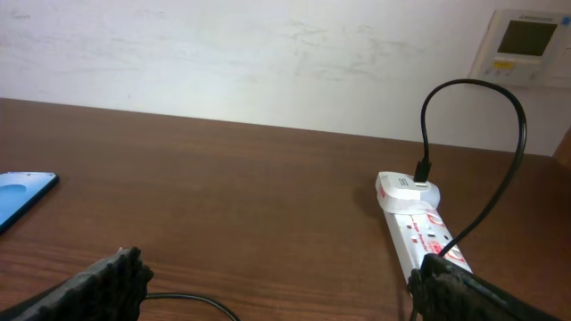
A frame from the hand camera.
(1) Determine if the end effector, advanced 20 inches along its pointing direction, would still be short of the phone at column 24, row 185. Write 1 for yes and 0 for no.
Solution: 0
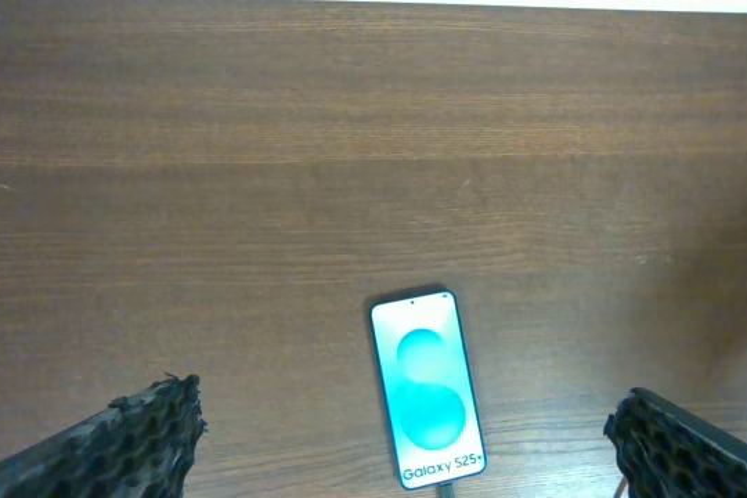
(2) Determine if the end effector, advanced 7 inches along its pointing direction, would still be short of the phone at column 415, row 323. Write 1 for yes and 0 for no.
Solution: 1
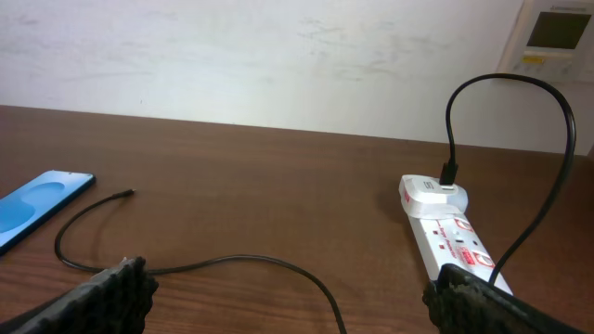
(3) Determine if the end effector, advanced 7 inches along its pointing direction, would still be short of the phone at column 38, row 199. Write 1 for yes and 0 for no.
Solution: 1
